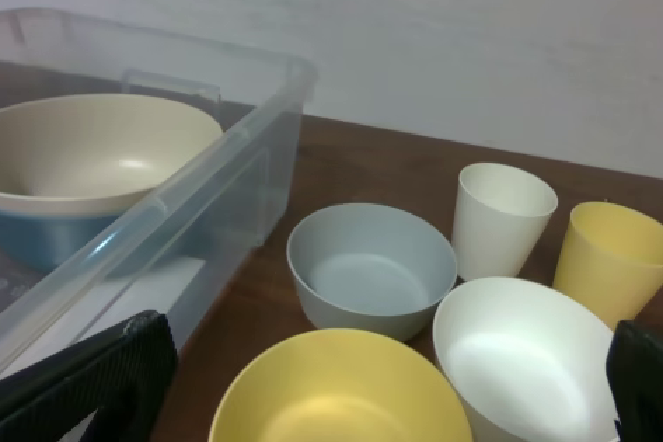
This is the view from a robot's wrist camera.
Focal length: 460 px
(1) Ignoring left-right and up-down, how far ahead of the fingers along the gripper's axis is the blue bowl located at (41, 240)?
Solution: 15.6 centimetres.
(2) How far from the camera would you say the grey bowl located at (370, 257) is?
Solution: 38.0 centimetres.
(3) Give the along-axis distance from the fingertip plane to the white bowl located at (523, 341).
Solution: 17.4 centimetres.
(4) What do the fingertips have to move, sideways, up/down and forward/back, to reach the yellow bowl located at (339, 386)?
Solution: Left: 2.6 centimetres, then down: 14.2 centimetres, then forward: 11.9 centimetres.
(5) fingertips to the yellow cup located at (620, 261), forward component along the tool axis only?
Solution: 17.5 centimetres.
(6) Which way should the end effector shift to line up with the yellow cup located at (620, 261), left or right?
Solution: Right.
